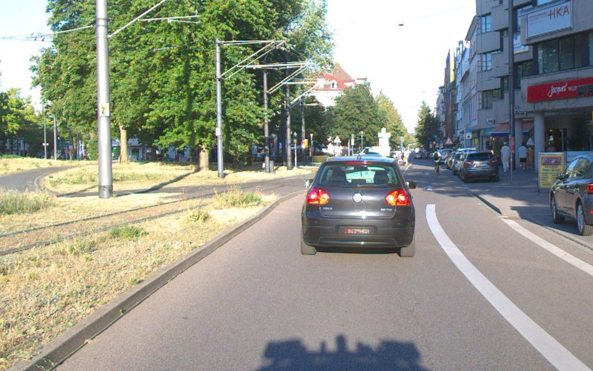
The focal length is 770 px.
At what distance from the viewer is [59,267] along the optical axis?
9.28m

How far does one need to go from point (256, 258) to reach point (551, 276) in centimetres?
409

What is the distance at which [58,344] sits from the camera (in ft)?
19.0

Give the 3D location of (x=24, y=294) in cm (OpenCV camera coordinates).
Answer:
(-274, 105, 792)

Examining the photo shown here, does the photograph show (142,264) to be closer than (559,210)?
Yes

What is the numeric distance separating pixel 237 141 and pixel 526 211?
27927 millimetres

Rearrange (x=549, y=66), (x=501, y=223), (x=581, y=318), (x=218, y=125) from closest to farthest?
(x=581, y=318) → (x=501, y=223) → (x=218, y=125) → (x=549, y=66)

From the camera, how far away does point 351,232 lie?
34.7 ft

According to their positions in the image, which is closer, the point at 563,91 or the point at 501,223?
the point at 501,223

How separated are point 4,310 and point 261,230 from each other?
7.89m

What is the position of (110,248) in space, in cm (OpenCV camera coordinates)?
(-283, 91, 1190)

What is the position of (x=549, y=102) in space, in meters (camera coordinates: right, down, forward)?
(14.68, -4.56, 43.64)

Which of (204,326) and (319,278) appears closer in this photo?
(204,326)

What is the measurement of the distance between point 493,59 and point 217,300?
62654 mm

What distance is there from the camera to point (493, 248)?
12238mm

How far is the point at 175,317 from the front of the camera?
726cm

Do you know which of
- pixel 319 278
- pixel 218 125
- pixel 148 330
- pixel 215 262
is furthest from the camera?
pixel 218 125

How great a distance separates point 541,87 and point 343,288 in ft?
126

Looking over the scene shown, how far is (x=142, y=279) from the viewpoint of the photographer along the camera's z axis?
28.0 feet

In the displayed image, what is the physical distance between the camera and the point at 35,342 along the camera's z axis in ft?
19.8

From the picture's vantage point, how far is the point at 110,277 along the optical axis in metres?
9.07

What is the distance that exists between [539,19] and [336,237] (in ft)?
123

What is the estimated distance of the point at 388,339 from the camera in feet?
21.2
